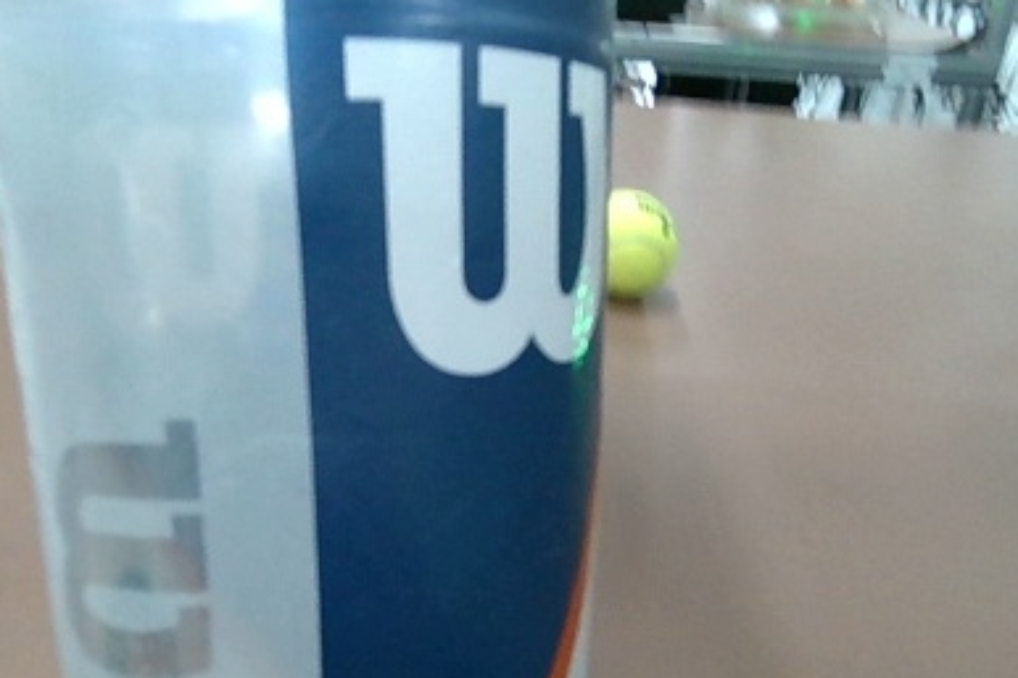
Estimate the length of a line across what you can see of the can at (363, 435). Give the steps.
Actual size ≈ 5.3 cm
Edges: (30, 435), (597, 435)
Apparent size = 597 − 30 = 567 px
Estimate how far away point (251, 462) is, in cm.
8.4
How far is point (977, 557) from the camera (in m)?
0.47
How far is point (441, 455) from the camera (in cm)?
8.8
